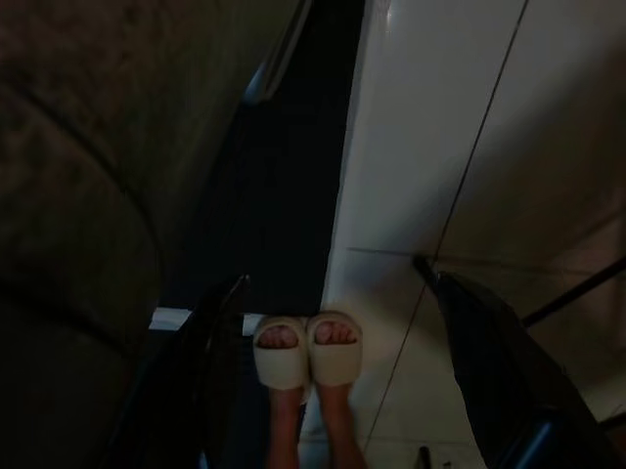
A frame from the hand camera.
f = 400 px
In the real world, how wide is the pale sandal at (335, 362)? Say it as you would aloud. nine centimetres
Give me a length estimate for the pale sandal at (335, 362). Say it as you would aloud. thirteen centimetres
